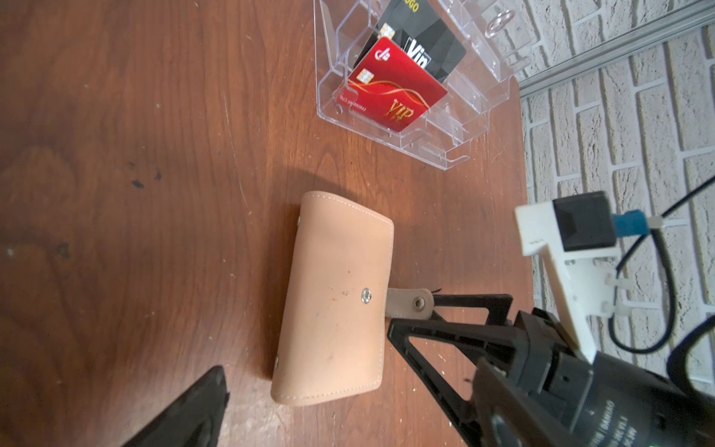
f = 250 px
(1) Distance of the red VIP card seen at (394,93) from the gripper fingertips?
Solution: 18.2 centimeters
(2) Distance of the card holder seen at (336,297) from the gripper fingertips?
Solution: 6.1 centimeters
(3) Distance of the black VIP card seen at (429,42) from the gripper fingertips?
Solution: 20.2 centimeters
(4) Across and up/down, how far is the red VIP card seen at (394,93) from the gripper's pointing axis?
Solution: right by 3.4 centimeters; up by 8.9 centimeters
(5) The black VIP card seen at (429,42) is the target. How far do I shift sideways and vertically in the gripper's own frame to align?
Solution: right by 5.6 centimeters; up by 11.9 centimeters
